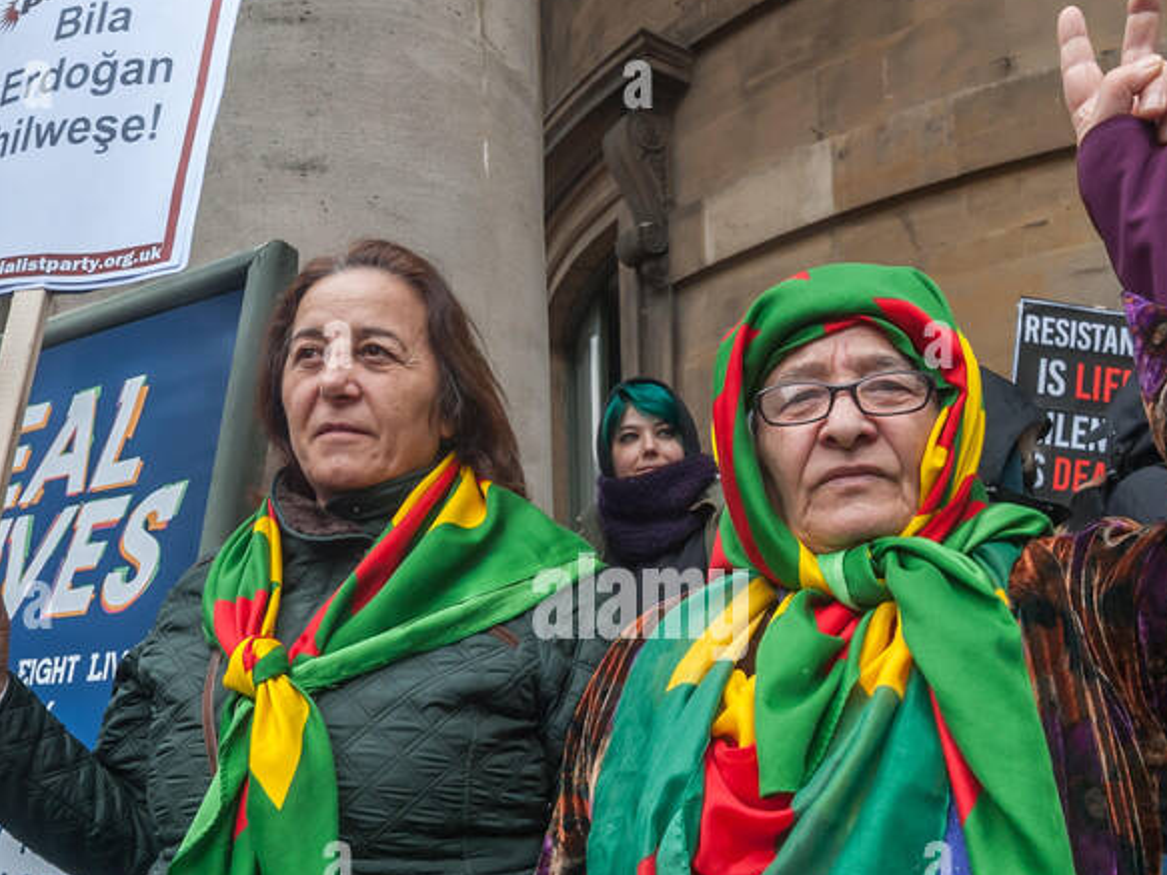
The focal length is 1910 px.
> What distance is the white placard with red border at (x=91, y=113) from the camera at? Give it in feet. Round it.
6
> Which lies at the greater depth: the black placard with white text at (x=1071, y=383) or the kurdish flag scarf at (x=829, y=779)?
black placard with white text
